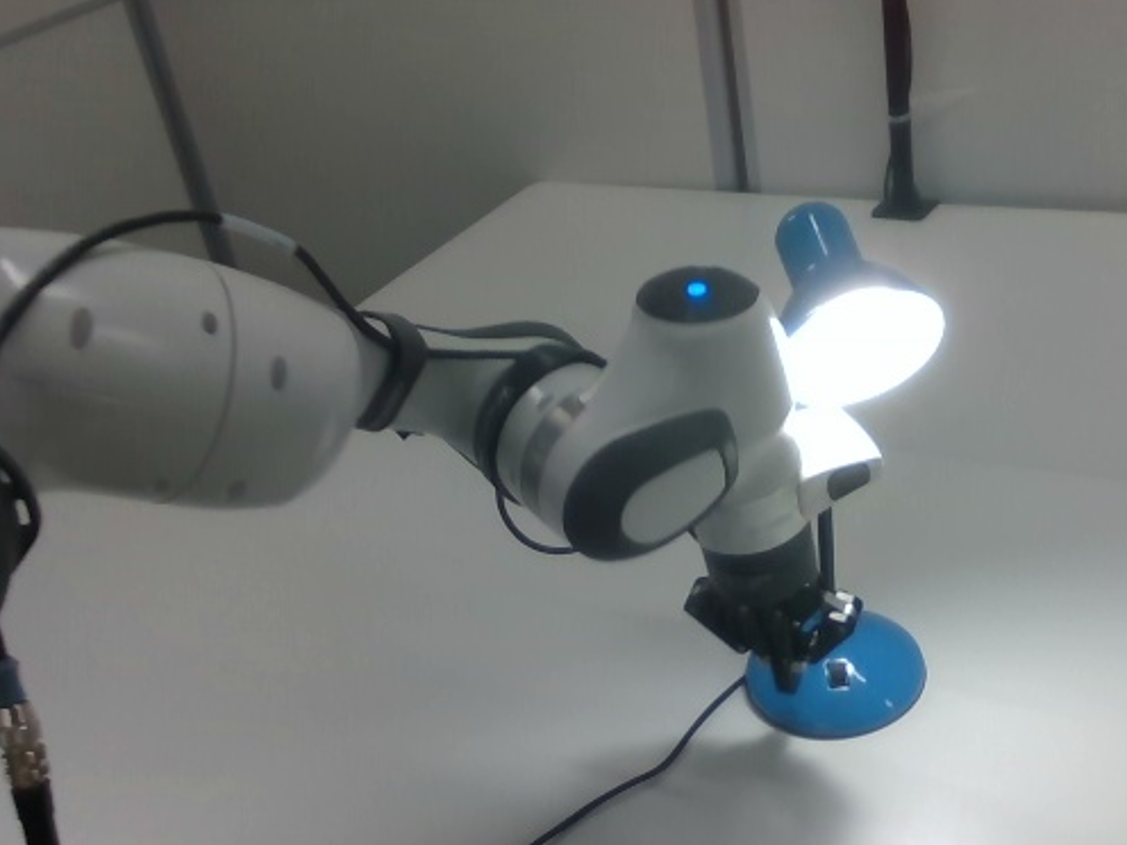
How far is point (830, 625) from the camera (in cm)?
94.2
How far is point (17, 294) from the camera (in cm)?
52.4
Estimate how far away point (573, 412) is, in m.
0.762
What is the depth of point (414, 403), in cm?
78.4
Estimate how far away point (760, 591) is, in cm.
89.7
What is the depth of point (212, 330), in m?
0.572
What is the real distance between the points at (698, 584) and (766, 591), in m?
0.092
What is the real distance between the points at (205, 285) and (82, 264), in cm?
5.0
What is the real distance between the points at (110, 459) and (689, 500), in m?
0.317
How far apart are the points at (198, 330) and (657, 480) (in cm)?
26.7
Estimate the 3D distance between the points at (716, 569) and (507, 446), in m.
0.182
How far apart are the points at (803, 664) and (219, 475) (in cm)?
51.5
